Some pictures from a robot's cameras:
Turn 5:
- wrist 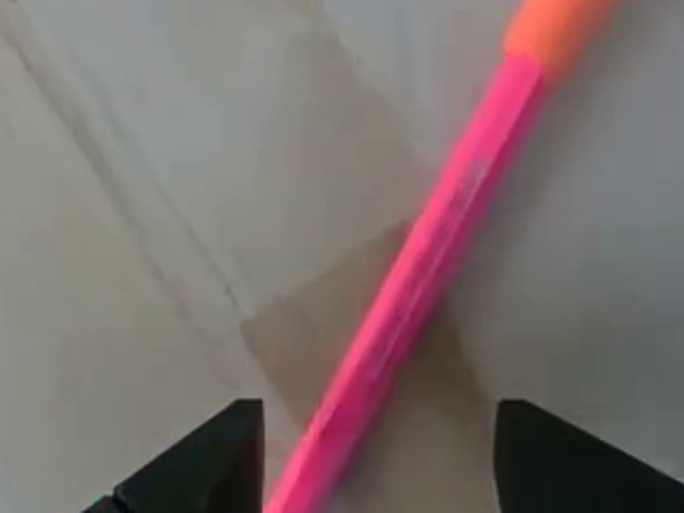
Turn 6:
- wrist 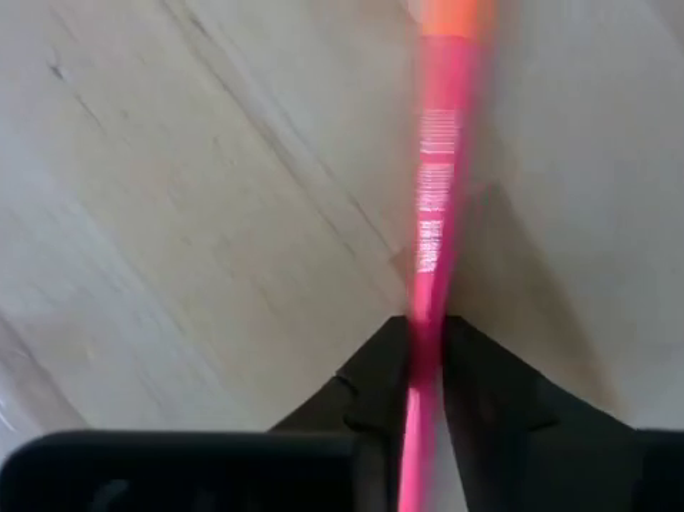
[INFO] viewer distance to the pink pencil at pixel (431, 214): 0.088 m
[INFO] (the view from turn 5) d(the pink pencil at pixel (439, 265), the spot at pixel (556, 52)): 0.035 m
